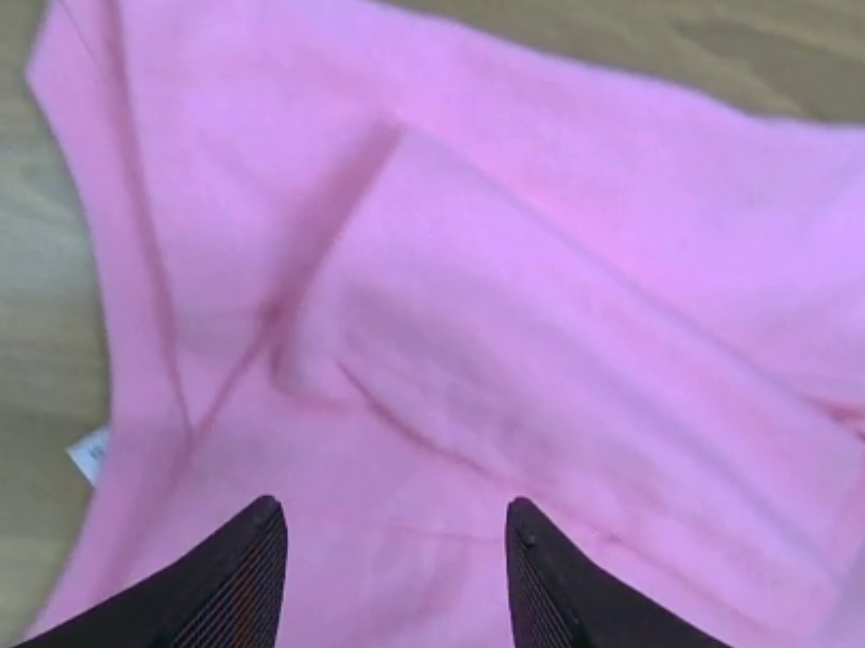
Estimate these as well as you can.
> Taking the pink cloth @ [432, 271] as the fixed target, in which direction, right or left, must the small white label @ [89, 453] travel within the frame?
Right
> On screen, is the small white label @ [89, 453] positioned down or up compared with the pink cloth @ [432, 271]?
Down
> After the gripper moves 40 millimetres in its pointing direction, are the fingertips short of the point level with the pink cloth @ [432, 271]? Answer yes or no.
Yes
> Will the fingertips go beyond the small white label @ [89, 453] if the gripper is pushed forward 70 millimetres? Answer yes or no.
Yes
